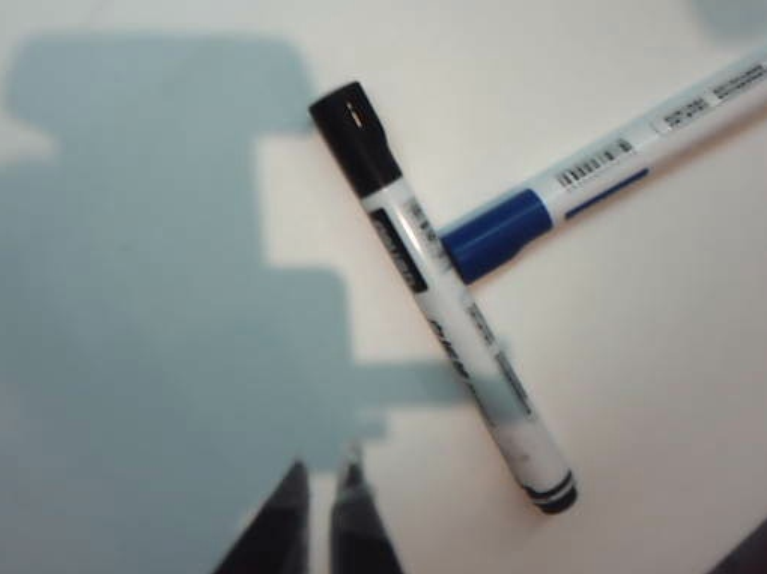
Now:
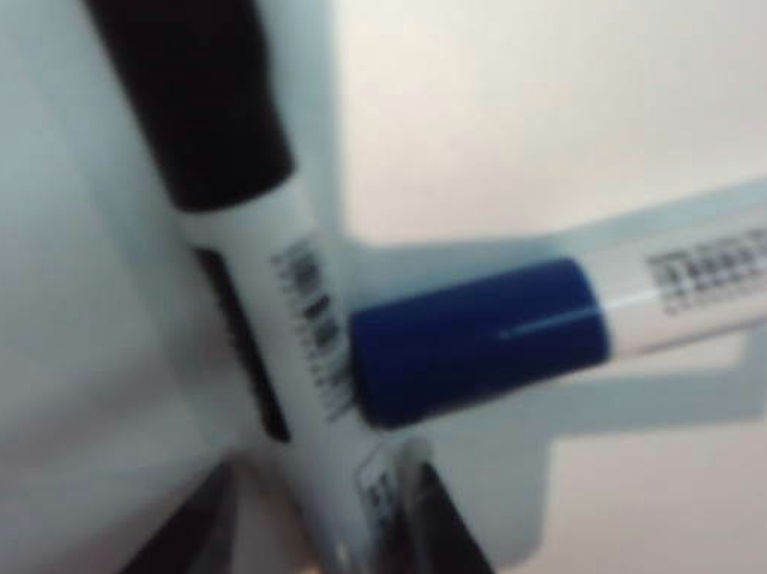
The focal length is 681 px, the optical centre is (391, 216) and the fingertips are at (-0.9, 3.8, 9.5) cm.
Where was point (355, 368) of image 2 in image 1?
[448, 252]
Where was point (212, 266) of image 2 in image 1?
[380, 217]
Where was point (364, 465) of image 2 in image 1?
[464, 296]
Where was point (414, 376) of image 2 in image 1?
[473, 248]
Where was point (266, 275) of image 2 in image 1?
[402, 212]
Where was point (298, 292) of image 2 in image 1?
[415, 218]
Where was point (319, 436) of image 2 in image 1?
[439, 282]
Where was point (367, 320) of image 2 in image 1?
[446, 238]
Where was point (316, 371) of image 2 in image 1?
[430, 252]
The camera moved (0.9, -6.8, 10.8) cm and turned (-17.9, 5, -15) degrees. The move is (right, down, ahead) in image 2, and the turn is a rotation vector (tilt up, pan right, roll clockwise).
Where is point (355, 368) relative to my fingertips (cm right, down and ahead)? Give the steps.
In image 1: (448, 252)
Lens distortion: small
Corrected for the turn = (448, 252) rotated by (17.9, -5, 15) degrees = (406, 44)
Shift in y = 44 - 368 = -324 px
Pixels from centre = 44 - 216 = -172 px
Depth = (focal length · move down - pixels from centre · move ahead) / shift = (681 · (-6.8) - (-172) · 10.8) / (-324) = (-4630.8 - (-1857.6)) / (-324) = -2773.2 / (-324) = 8.6 cm
Right of the camera = (x - centre x) · depth / focal length = (355 - 391) · 8.6 / 681 = -0.5 cm
Down from the camera = (y - centre y) · depth / focal length = (368 - 216) · 8.6 / 681 = 1.9 cm
Offset = (right, down, depth) - fingertips = (-0.5, 1.9, 8.6) - (-0.9, 3.8, 9.5) = (0.4, -1.9, -0.9) cm
If I closed now, would that point be between the fingertips? no
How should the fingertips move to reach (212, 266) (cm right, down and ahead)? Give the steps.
In image 1: (380, 217)
Lens distortion: small
Corrected for the turn = (380, 217) rotated by (17.9, -5, 15) degrees = (348, -12)
Shift in y = -12 - 266 = -278 px
Pixels from centre = -12 - 216 = -228 px
Depth = (focal length · move down - pixels from centre · move ahead) / shift = (681 · (-6.8) - (-228) · 10.8) / (-278) = (-4630.8 - (-2462.4)) / (-278) = -2168.4 / (-278) = 7.8 cm
Right of the camera = (x - centre x) · depth / focal length = (212 - 391) · 7.8 / 681 = -2.1 cm
Down from the camera = (y - centre y) · depth / focal length = (266 - 216) · 7.8 / 681 = 0.6 cm
Offset = (right, down, depth) - fingertips = (-2.1, 0.6, 7.8) - (-0.9, 3.8, 9.5) = (-1.2, -3.2, -1.7) cm
If I closed now, would that point be between the fingertips? no
